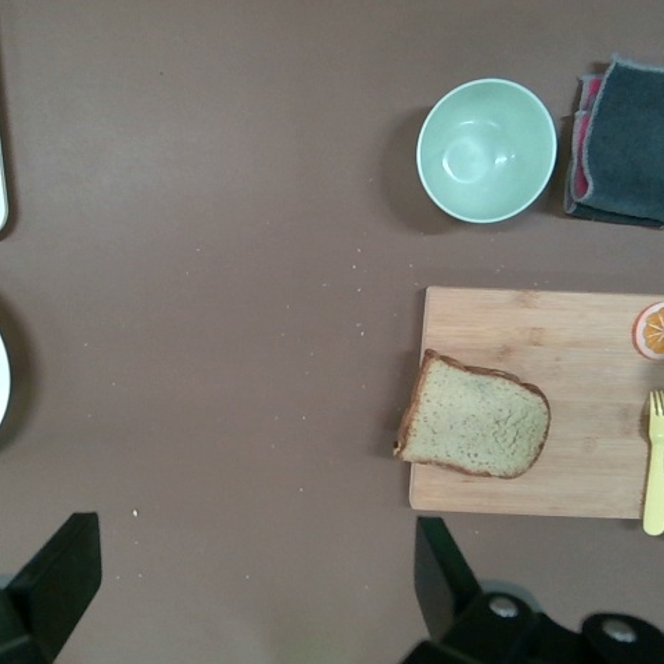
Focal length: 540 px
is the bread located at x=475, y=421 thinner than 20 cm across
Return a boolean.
true

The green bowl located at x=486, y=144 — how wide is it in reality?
A gripper closing on the green bowl located at x=486, y=144 needs an opening of about 11.6 cm.

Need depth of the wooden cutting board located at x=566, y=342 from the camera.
The wooden cutting board located at x=566, y=342 lies at roughly 53.3 cm from the camera.

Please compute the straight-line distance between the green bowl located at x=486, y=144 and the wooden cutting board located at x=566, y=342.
The distance separating the green bowl located at x=486, y=144 and the wooden cutting board located at x=566, y=342 is roughly 21.0 cm.

